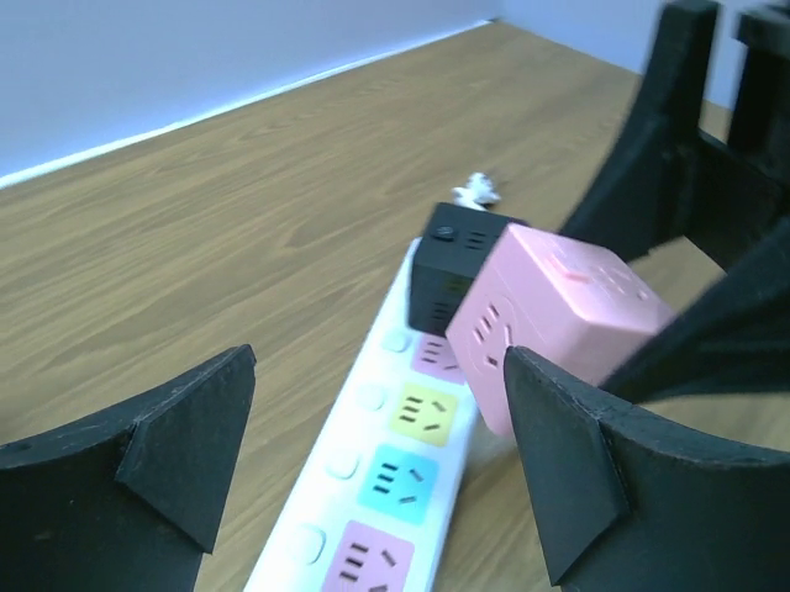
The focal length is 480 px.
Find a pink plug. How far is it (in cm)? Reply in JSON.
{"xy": [552, 295], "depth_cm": 15.9}
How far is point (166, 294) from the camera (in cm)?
36.0
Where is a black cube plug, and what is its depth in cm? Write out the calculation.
Location: (459, 234)
Edge pixels: (407, 313), (484, 211)
Size in pixels = sqrt((484 - 407)^2 + (313 - 211)^2) = 128 px
Physical size ≈ 7.8 cm
Distance = focal length * physical size / size in pixels = 480 * 7.8 / 128 = 29.2 cm
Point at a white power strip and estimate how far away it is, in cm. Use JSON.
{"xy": [363, 523], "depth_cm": 22.9}
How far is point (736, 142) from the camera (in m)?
0.180
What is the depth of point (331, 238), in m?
0.406
